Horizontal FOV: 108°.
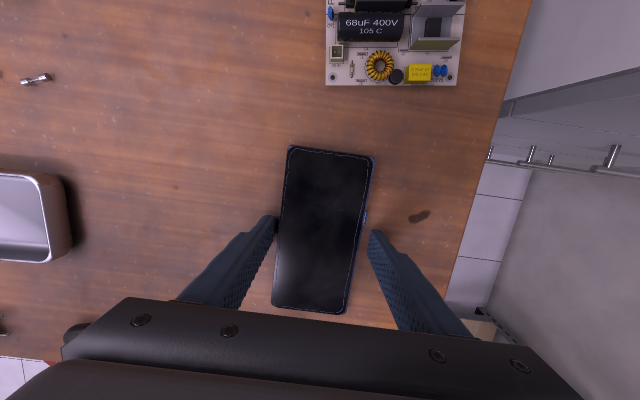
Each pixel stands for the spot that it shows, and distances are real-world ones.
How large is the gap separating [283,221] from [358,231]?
6.4cm

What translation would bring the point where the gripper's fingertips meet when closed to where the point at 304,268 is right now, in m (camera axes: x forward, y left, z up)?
(-0.001, 0.015, -0.029)

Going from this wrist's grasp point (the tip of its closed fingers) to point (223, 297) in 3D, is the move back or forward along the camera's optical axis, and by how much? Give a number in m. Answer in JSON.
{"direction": "back", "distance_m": 0.111}

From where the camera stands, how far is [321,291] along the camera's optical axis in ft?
0.688

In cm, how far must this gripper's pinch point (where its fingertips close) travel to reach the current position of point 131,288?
18.7

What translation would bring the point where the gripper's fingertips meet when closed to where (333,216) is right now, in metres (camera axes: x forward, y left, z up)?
(-0.012, -0.010, 0.017)

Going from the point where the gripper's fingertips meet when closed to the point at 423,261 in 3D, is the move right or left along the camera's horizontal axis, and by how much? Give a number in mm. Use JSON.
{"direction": "right", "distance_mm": 93}

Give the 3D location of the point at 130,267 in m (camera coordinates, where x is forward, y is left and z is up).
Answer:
(0.215, 0.175, -0.062)

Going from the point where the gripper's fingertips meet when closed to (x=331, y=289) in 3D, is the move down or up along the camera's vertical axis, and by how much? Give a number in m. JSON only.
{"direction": "down", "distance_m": 0.049}

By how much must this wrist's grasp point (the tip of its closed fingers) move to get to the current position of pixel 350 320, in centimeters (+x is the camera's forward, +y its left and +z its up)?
(2.1, -2.8, -8.6)

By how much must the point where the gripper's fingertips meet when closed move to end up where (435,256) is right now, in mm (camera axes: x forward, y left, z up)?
(6, -103, -20)

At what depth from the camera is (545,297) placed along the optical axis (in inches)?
33.46

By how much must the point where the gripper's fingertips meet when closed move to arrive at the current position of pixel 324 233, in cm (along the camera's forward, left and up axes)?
(-0.8, -0.2, 0.3)

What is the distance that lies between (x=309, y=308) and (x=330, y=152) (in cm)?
14.1

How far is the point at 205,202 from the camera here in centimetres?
20.1

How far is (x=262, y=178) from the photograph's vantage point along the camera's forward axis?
19.6 centimetres

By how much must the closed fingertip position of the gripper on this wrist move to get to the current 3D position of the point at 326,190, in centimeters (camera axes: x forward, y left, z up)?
(-1.7, -0.4, 3.9)

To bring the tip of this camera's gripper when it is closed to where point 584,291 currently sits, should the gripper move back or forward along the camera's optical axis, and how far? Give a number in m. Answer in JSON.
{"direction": "forward", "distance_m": 0.530}

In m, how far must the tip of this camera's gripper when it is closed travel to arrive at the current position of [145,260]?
0.163
